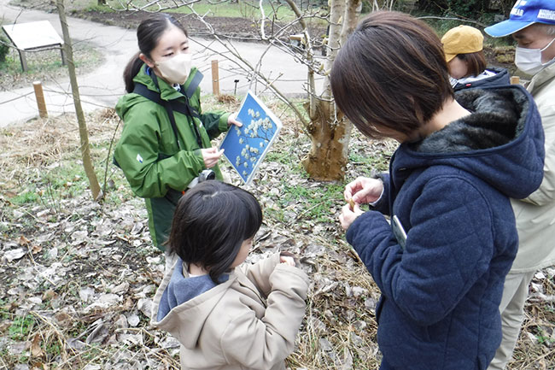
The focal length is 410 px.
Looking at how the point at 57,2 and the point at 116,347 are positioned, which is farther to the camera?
the point at 57,2

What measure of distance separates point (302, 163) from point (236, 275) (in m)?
3.29

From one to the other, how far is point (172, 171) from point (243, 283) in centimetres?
88

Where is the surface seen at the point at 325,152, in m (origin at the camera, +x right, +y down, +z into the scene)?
(0.54, -0.37, 4.64)

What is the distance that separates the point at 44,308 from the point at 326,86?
3.25m

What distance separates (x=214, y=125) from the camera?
2889 millimetres

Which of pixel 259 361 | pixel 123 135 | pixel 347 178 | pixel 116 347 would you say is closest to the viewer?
pixel 259 361

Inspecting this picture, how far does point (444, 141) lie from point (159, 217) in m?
1.97

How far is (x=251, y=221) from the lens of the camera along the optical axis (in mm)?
1690

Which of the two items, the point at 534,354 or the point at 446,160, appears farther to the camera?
the point at 534,354

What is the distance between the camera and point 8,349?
2824mm

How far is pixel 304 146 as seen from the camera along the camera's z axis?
233 inches

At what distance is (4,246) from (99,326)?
1599mm

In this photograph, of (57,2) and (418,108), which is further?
(57,2)

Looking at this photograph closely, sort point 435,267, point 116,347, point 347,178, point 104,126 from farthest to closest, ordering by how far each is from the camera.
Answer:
point 104,126 → point 347,178 → point 116,347 → point 435,267

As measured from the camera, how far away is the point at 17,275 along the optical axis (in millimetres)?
3508

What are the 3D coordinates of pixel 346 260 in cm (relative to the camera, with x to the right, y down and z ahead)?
(61, 67, 368)

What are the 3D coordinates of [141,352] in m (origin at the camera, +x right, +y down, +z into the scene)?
(-0.93, 1.15, 2.82)

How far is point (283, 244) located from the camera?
3.85 metres

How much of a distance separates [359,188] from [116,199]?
3.61 metres

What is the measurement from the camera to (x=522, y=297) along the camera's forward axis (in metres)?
2.30

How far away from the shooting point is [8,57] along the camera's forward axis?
47.6ft

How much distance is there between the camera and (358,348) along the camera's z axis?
288 cm
